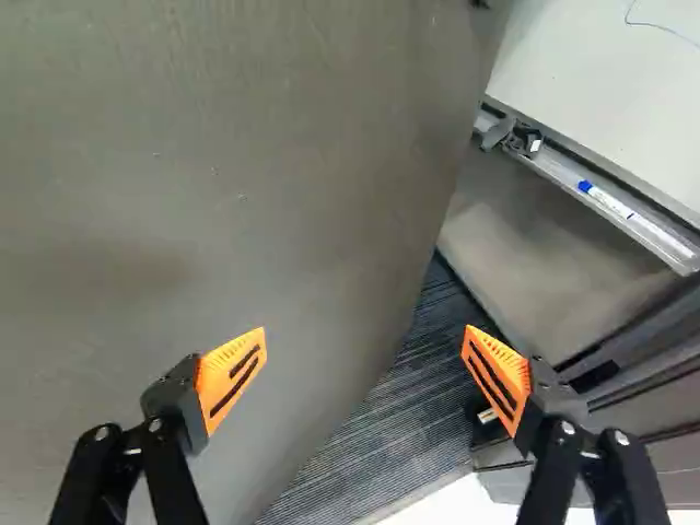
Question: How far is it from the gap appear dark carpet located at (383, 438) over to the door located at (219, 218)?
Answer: 90.0 centimeters

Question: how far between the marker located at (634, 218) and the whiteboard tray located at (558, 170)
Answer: 18.6 centimeters

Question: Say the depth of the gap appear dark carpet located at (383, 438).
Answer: 83.9 centimeters

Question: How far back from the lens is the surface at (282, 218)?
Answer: 20.0 centimeters

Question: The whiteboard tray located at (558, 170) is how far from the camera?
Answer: 60.1 centimeters

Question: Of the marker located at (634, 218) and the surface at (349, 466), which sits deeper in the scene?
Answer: the surface at (349, 466)

